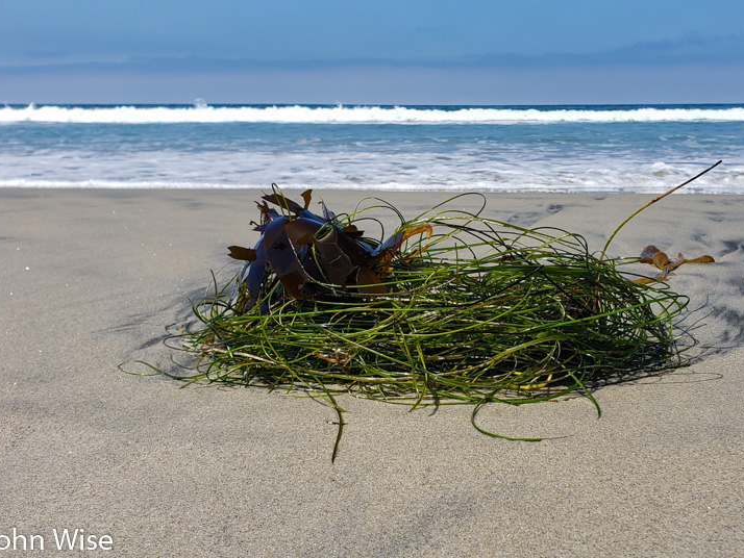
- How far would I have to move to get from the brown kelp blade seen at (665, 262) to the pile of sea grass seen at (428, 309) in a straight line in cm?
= 63.1
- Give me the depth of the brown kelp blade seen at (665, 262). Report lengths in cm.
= 151.1
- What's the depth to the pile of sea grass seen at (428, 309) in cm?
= 104.0
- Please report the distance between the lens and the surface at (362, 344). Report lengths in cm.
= 104.4
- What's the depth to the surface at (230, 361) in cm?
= 111.2
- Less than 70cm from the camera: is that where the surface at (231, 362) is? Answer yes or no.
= No.
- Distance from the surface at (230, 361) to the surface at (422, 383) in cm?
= 26.9
